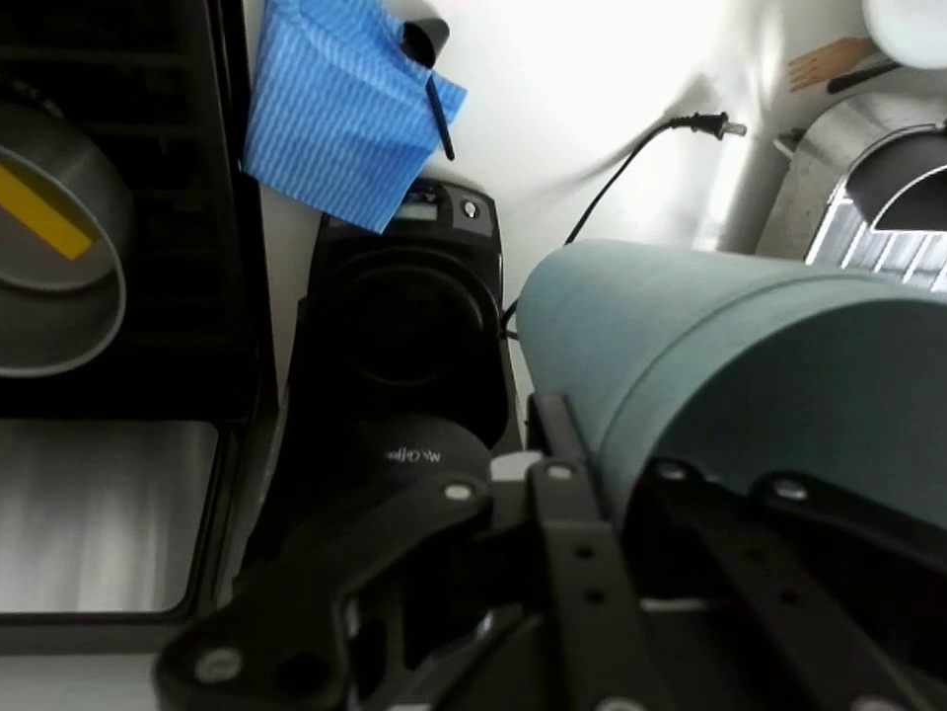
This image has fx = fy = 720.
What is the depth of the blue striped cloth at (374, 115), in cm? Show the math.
Real span ≈ 15.0 cm
Endpoints: (251, 98), (451, 126)
Span in the image = √((451 − 251)² + (126 − 98)²) = 202 px
Depth = focal length × real span ÷ span in the image = 720 × 15.0 ÷ 202 = 53.5 cm
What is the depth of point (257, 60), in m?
0.523
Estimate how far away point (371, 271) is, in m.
0.586
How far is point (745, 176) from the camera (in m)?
0.608
